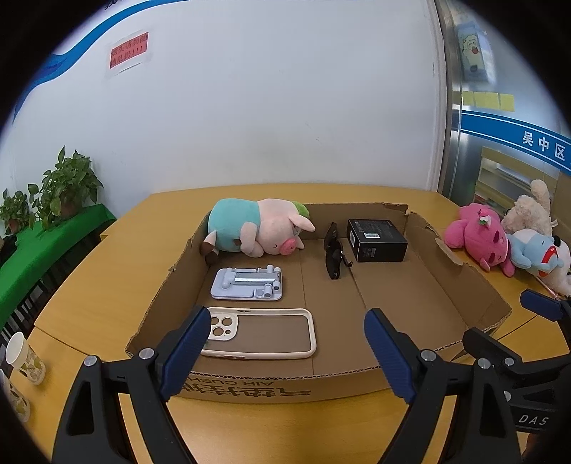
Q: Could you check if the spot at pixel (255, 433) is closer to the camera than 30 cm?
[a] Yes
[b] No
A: a
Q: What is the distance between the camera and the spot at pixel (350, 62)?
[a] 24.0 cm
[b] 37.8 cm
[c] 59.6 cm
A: c
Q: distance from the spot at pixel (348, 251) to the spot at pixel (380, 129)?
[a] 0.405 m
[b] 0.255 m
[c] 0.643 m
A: c
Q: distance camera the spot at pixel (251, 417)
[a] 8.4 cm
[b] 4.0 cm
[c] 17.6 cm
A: c
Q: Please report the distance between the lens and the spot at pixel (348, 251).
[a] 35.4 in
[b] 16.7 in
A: b
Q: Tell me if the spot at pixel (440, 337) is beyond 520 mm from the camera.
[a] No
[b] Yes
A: a
